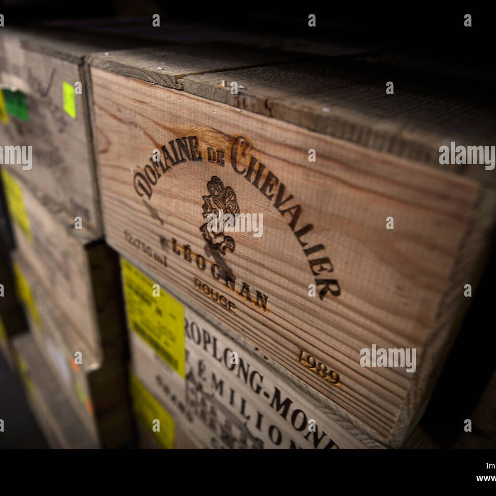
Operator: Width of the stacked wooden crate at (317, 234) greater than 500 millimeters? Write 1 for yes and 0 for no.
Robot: 0
